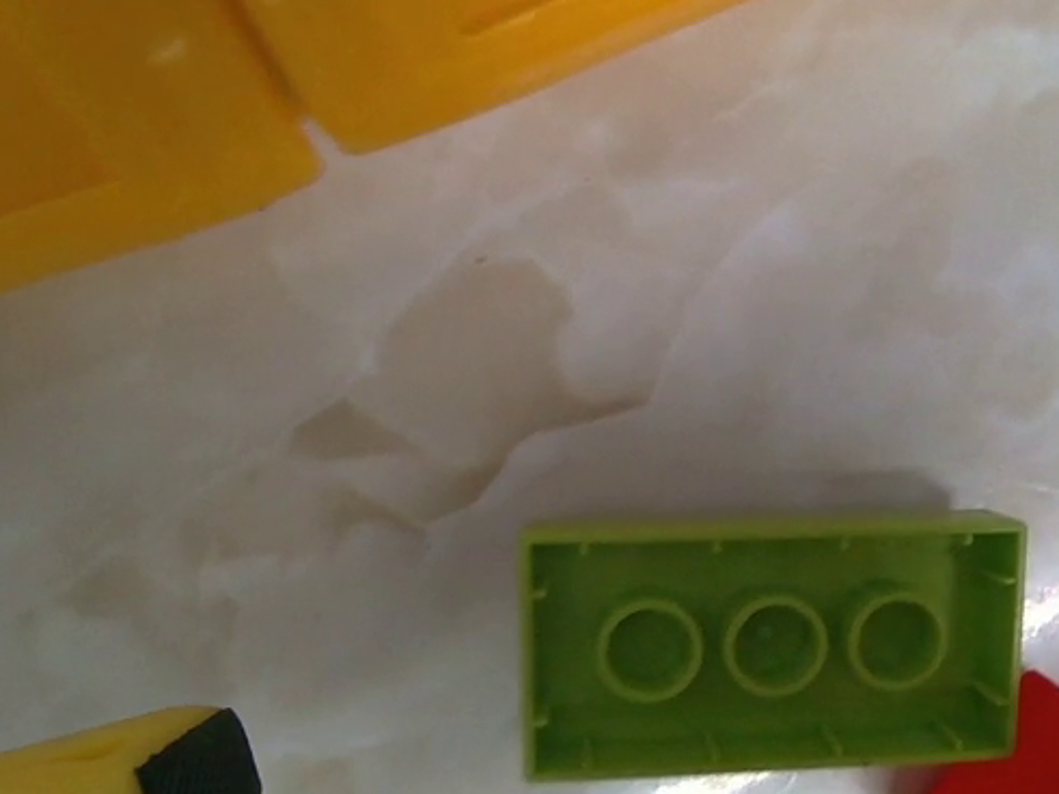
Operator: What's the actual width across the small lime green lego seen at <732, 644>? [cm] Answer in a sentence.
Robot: The small lime green lego seen at <732, 644> measures 3.2 centimetres across.
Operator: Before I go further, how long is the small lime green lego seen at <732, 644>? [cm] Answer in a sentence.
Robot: The real-world length of the small lime green lego seen at <732, 644> comes to approximately 6.4 centimetres.
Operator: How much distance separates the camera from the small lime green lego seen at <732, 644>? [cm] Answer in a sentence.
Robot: The estimated depth of the small lime green lego seen at <732, 644> from the camera is 10.7 centimetres.
